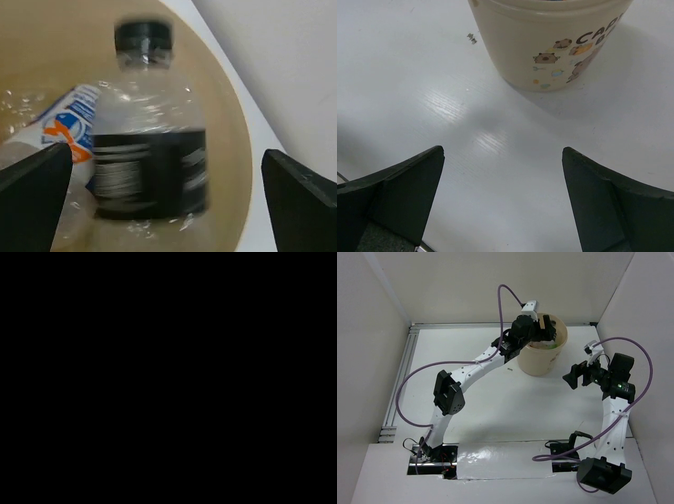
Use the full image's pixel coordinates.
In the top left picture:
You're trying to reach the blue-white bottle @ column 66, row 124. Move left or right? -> left
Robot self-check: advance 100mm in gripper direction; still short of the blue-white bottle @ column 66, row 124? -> nope
